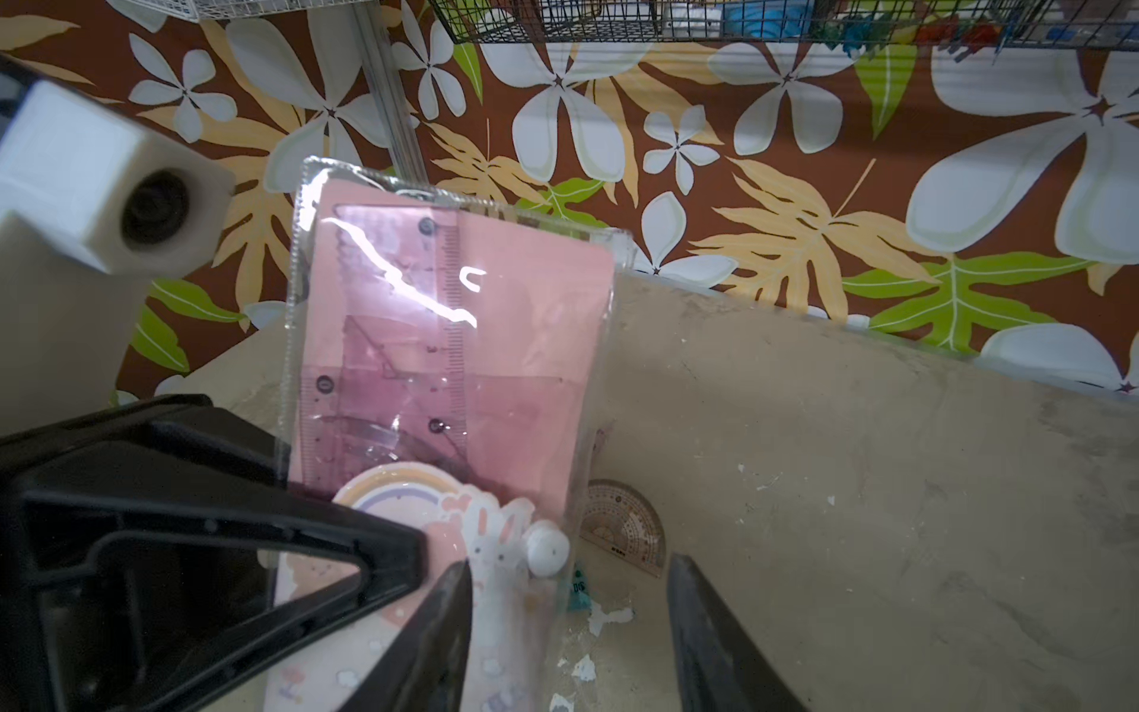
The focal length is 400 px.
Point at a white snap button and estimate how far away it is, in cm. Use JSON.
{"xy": [547, 550], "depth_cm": 10.5}
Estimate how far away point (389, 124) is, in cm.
68.0
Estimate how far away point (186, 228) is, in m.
0.11
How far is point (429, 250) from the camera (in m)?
0.10
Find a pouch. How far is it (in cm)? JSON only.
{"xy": [529, 321], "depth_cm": 10.9}
